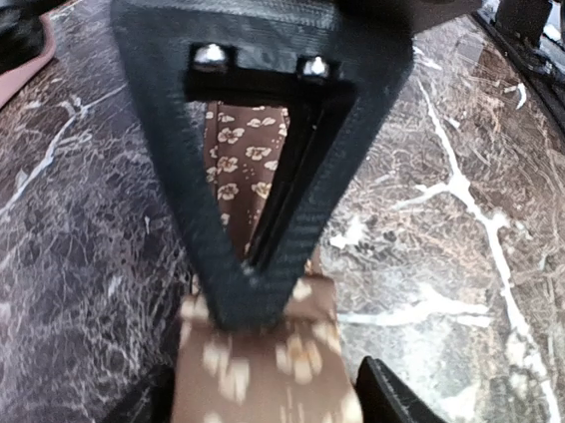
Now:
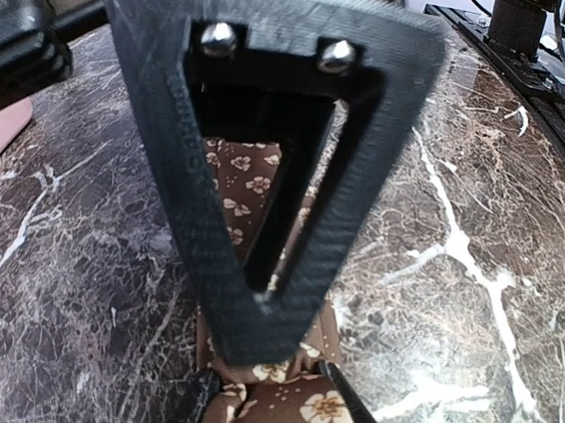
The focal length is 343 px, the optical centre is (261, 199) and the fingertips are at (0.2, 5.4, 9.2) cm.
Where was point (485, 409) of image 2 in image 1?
[486, 326]
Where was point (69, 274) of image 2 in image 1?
[101, 189]
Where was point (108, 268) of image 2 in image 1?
[141, 183]
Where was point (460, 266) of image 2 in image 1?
[461, 204]
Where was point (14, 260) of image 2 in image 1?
[42, 178]
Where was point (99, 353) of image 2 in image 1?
[132, 258]
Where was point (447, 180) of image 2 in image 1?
[451, 133]
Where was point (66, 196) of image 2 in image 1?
[95, 121]
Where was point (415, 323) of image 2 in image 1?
[424, 244]
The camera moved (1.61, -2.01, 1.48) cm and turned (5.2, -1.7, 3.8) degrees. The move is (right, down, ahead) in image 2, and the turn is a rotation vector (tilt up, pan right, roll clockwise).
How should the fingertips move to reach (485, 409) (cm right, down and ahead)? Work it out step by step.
Same point in image 1: (486, 326)
Lens distortion: too large to triangulate
Depth ≈ 8.6 cm
Right of the camera ≈ 7.8 cm
Down from the camera ≈ 7.3 cm
Offset = (right, down, depth) − fingertips = (7.8, 7.3, 8.6) − (0.2, 5.4, 9.2) = (7.6, 1.9, -0.6) cm
If I closed now, would that point be between the fingertips? no
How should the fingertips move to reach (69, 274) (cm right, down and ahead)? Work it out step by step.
Same point in image 1: (101, 189)
Lens distortion: too large to triangulate
Depth ≈ 13.4 cm
Right of the camera ≈ -8.5 cm
Down from the camera ≈ 3.4 cm
Offset = (right, down, depth) − fingertips = (-8.5, 3.4, 13.4) − (0.2, 5.4, 9.2) = (-8.7, -2.0, 4.2) cm
If I closed now, would that point be between the fingertips? no
